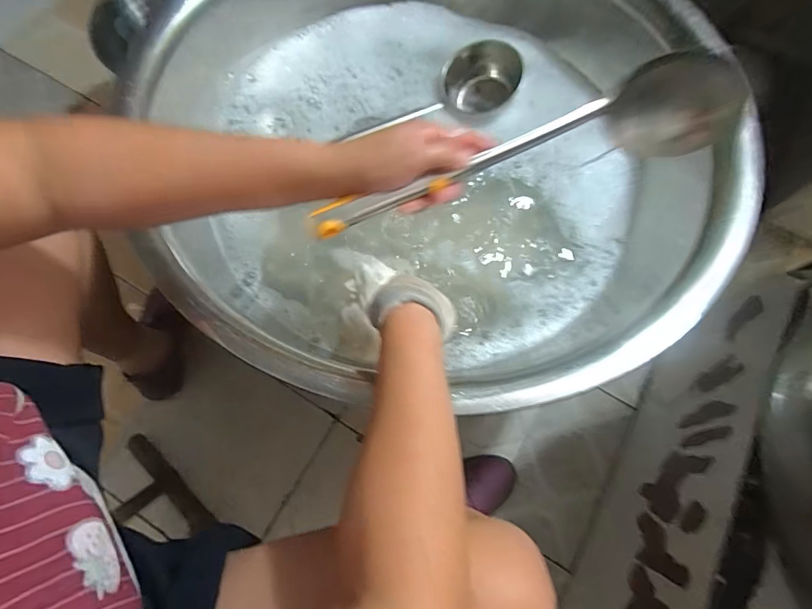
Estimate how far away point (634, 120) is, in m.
0.34
